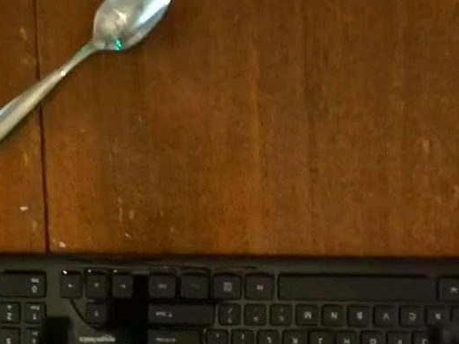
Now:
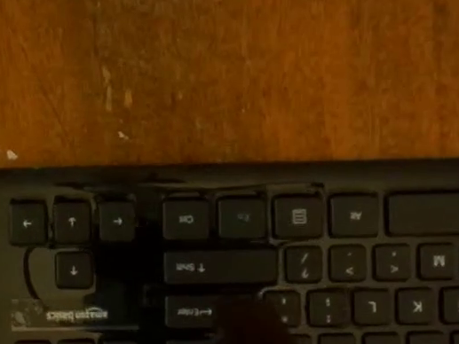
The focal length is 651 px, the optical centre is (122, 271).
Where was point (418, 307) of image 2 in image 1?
[295, 341]
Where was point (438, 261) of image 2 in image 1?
[307, 315]
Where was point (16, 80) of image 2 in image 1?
[67, 201]
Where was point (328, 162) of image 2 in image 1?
[246, 256]
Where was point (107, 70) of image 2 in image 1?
[120, 198]
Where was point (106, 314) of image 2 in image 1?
[114, 339]
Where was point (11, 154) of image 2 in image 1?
[62, 244]
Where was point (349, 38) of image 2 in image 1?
[260, 184]
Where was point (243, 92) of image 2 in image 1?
[198, 213]
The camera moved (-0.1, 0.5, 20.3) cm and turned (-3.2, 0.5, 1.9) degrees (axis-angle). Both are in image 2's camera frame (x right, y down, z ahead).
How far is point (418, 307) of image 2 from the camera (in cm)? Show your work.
In image 1: (295, 341)
Lens distortion: small
Corrected for the turn = (295, 341) rotated by (3.2, -0.5, -1.9) degrees = (290, 299)
Shift in x = 290 - 418 = -128 px
Pixels from centre = 290 - 122 = 168 px
Depth = (focal length * move right - pixels from centre * move ahead) / shift = (651 * (-0.1) - 168 * 20.3) / (-128) = (-65.1 - 3410.4) / (-128) = -3475.5 / (-128) = 27.2 cm
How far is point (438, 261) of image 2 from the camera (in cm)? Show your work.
In image 1: (307, 315)
Lens distortion: small
Corrected for the turn = (307, 315) rotated by (3.2, -0.5, -1.9) degrees = (301, 272)
Shift in x = 301 - 438 = -137 px
Pixels from centre = 301 - 122 = 179 px
Depth = (focal length * move right - pixels from centre * move ahead) / shift = (651 * (-0.1) - 179 * 20.3) / (-137) = (-65.1 - 3633.7) / (-137) = -3698.8 / (-137) = 27.0 cm
